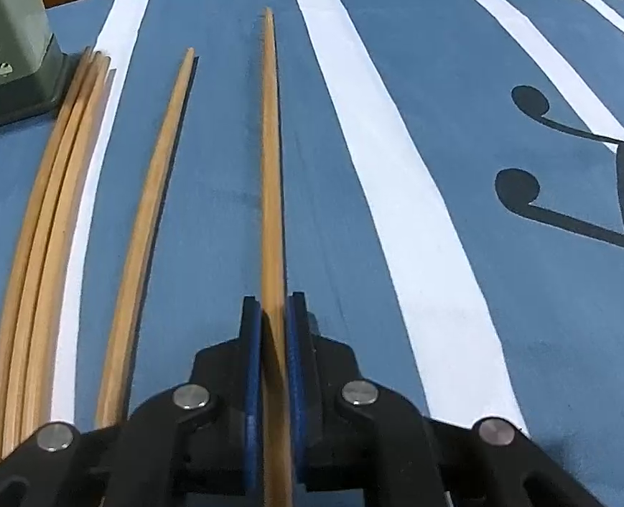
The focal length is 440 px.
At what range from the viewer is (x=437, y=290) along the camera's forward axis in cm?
14.0

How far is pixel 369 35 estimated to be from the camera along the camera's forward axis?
0.745 feet

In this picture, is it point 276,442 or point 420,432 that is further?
point 276,442

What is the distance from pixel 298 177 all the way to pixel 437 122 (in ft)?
0.231

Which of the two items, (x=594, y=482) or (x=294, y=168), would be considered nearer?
(x=594, y=482)

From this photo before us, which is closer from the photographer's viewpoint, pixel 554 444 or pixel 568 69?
pixel 554 444

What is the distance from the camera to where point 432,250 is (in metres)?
0.148

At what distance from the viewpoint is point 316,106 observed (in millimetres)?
190

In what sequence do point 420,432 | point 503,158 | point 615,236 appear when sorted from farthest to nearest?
point 503,158
point 615,236
point 420,432

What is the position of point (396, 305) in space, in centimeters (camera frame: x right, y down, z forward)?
(2.6, 1.7, 13.7)

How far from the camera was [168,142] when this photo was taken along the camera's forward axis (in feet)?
0.566

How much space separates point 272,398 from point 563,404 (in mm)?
90

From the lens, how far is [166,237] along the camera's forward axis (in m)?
0.151

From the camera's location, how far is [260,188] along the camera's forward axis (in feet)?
0.535

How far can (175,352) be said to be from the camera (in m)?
0.127

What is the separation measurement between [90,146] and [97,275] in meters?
0.069

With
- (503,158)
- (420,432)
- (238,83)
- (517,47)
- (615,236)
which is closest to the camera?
(420,432)

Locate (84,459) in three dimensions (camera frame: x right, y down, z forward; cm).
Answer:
(-3.7, 3.6, 6.2)

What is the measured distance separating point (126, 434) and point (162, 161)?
12.5cm

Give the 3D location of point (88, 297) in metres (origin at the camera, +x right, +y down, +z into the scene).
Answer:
(-0.075, 0.017, 0.136)

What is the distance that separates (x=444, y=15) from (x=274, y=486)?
272 mm

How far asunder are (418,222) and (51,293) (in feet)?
0.431

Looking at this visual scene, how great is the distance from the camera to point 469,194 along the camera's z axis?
162 millimetres
